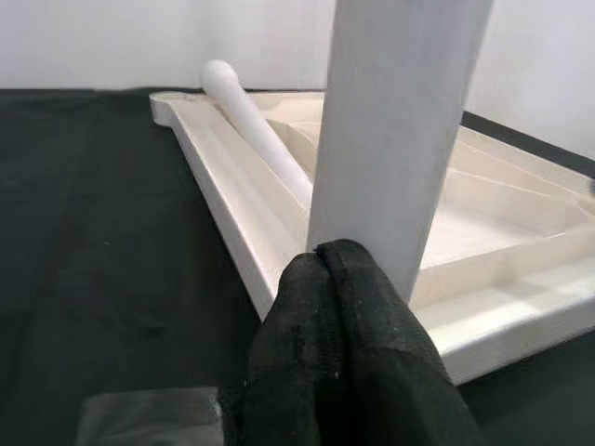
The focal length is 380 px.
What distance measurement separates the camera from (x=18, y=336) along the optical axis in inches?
7.73

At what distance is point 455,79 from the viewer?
8.5cm

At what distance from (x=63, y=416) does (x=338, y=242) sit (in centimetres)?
15.5

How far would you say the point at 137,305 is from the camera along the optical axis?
22.2 centimetres

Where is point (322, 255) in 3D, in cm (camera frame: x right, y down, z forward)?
(0.5, 0.7, 8.5)

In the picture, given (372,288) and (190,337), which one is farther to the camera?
(190,337)

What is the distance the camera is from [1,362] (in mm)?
182

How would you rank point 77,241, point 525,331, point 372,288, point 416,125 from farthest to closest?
point 77,241
point 525,331
point 416,125
point 372,288

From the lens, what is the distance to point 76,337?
199mm

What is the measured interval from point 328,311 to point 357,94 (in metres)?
0.06

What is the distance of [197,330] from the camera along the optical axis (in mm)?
209

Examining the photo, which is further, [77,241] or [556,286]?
[77,241]

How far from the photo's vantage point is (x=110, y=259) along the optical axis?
0.26 meters

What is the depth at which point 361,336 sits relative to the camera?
0.200 ft

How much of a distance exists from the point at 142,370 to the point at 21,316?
0.08 m

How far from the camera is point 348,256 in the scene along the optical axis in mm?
79

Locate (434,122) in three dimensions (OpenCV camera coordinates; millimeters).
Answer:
(32, -24, 89)

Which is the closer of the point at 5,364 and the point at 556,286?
the point at 5,364

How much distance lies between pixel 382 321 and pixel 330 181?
0.05 m

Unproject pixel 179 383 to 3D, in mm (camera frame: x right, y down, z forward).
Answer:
(-57, 76, 179)

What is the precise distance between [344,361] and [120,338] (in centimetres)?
17.8

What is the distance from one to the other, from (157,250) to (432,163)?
0.735ft

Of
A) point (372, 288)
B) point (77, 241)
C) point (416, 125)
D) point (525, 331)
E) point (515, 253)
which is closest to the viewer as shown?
point (372, 288)
